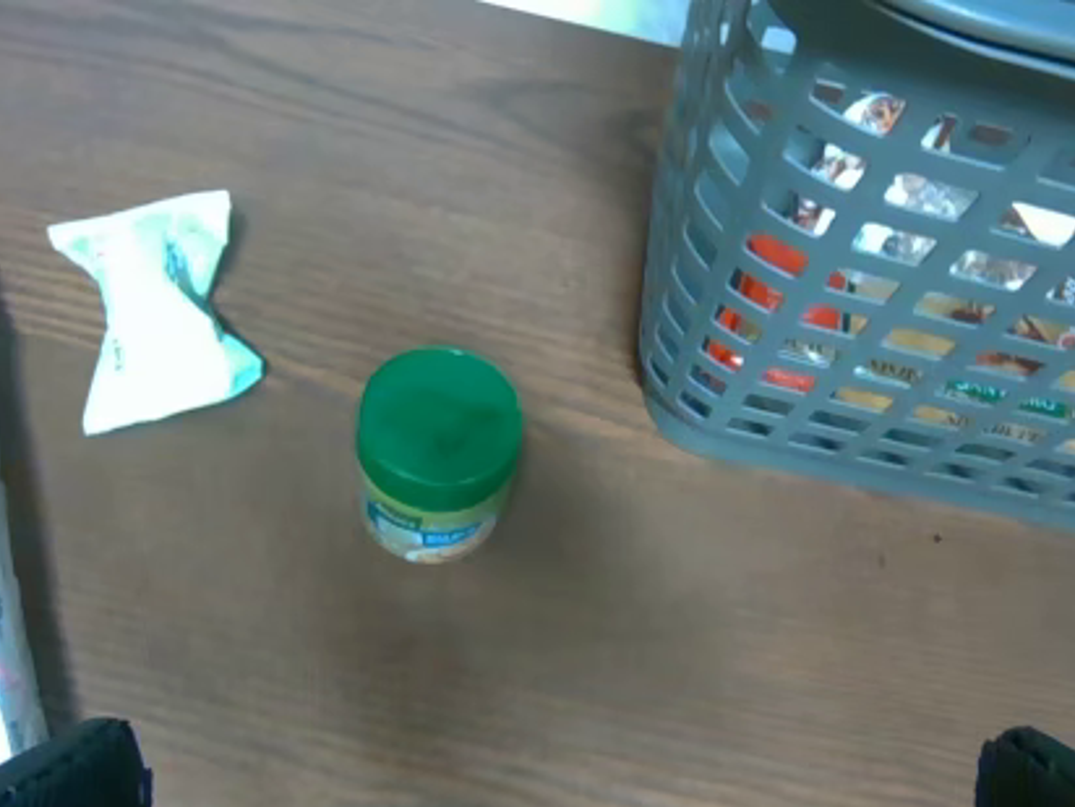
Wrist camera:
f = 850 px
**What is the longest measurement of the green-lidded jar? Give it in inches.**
Roughly 3.7 inches at its longest.

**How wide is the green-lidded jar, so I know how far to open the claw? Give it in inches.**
roughly 2.4 inches

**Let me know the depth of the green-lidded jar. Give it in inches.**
The green-lidded jar sits about 13.2 inches away.

